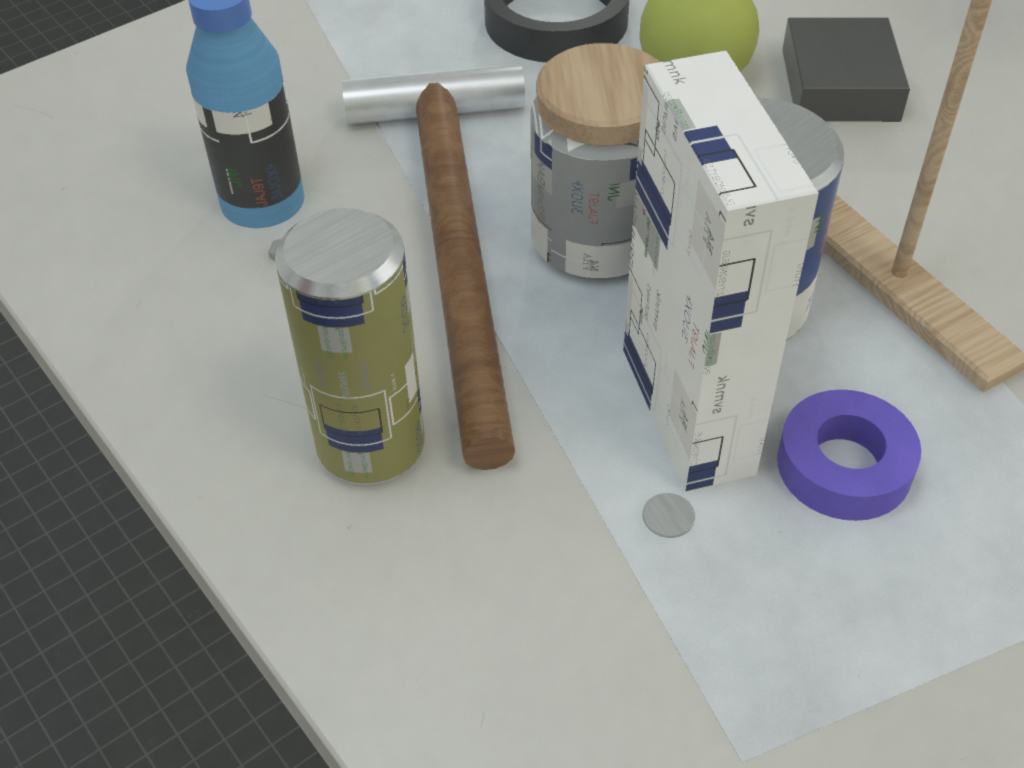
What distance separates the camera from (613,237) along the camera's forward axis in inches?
26.02

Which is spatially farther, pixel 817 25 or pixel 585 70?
pixel 817 25

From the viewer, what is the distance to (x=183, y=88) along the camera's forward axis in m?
0.810

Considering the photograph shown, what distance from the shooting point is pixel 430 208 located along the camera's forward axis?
27.82 inches

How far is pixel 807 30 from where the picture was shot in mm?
797

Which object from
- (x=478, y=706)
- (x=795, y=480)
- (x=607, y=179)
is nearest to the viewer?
(x=478, y=706)

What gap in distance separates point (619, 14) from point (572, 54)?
0.625ft

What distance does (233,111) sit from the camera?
661 millimetres

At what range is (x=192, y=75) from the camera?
656mm

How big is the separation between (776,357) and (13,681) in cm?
133.2

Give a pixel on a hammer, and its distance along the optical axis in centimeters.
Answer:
(455, 231), 68.0 centimeters

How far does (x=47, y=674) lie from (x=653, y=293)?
4.144 feet

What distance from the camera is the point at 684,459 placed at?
0.586 m

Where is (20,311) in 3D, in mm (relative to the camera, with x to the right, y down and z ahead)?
(-266, -39, 683)

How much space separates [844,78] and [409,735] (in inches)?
18.77

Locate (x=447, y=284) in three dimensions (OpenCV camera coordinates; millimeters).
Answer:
(-34, -52, 659)

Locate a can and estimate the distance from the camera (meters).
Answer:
[353,342], 0.523 meters

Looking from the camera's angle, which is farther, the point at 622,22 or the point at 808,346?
the point at 622,22

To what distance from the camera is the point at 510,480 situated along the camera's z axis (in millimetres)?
604
